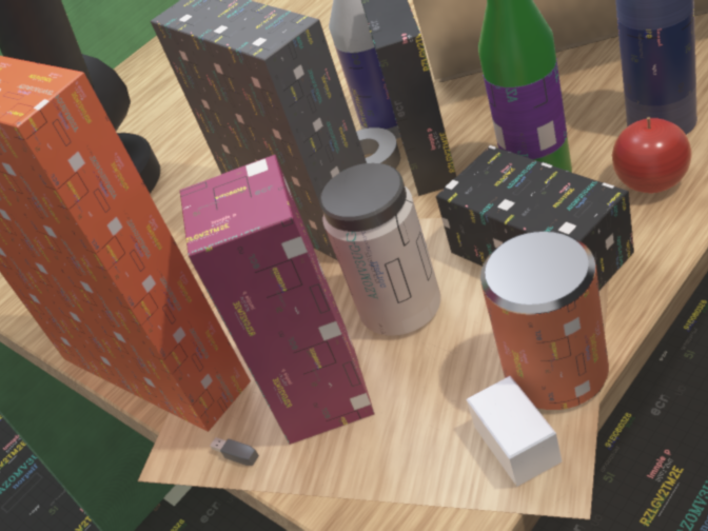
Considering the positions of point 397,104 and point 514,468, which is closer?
point 514,468

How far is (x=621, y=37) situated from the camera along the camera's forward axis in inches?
30.92

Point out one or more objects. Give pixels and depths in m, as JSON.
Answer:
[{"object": "jar", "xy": [380, 248], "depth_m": 0.678}, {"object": "can", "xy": [547, 318], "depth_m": 0.589}, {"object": "plug", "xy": [235, 451], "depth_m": 0.694}, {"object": "box", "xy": [274, 298], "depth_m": 0.603}]

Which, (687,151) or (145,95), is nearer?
(687,151)

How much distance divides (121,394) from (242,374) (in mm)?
118

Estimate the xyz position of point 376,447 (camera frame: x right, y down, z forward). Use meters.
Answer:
(0.016, 0.132, 0.677)

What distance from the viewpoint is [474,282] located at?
769 mm

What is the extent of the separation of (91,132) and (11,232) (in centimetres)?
14.4

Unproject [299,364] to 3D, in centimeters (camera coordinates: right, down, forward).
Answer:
(-3.8, 6.8, 64.6)

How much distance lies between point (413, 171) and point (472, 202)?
121 mm

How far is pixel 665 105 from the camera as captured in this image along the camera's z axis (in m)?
0.804

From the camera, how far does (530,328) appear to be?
0.597 m

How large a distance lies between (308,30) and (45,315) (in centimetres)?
32.0

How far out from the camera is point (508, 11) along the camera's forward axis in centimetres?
71.8

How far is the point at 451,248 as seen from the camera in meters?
0.794

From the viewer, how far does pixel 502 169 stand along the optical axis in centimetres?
75.8

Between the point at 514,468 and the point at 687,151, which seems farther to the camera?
the point at 687,151

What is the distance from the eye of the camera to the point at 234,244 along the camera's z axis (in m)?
0.568
